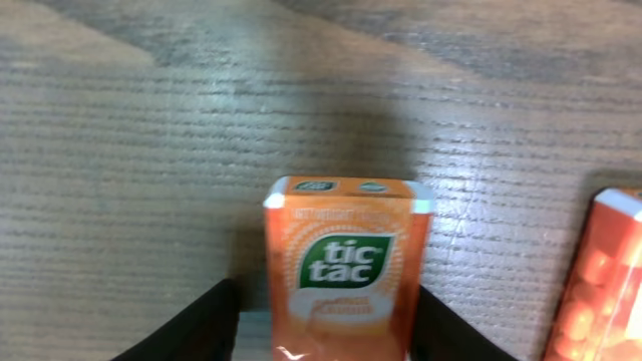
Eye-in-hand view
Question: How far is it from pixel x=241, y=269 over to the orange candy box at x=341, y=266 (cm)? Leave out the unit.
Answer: 3.4

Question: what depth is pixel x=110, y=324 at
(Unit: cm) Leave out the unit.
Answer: 9.9

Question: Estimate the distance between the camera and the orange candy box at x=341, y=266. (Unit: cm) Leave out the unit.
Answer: 7.4

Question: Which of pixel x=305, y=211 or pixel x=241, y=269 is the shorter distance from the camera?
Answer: pixel x=305, y=211

